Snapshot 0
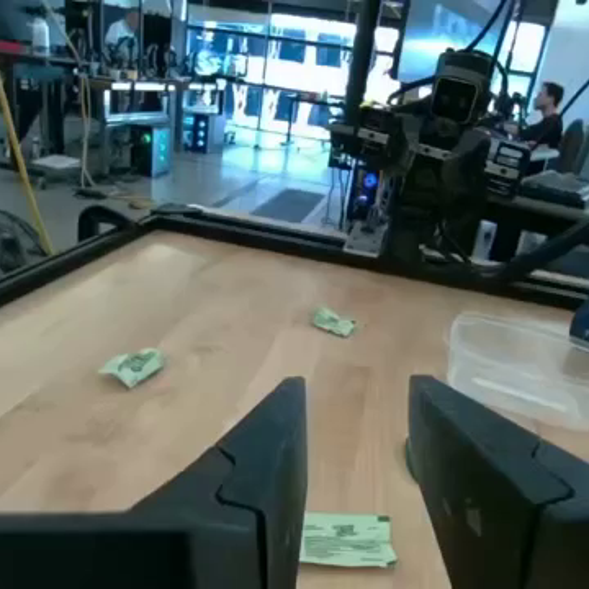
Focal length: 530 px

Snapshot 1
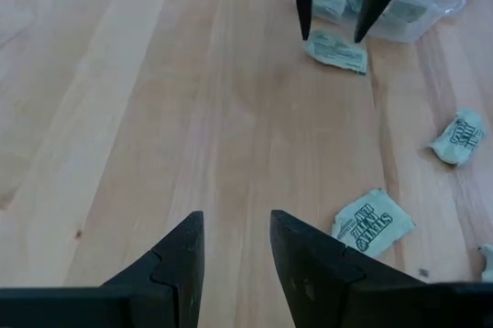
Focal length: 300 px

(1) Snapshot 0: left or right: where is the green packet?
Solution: left
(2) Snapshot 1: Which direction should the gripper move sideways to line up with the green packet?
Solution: right
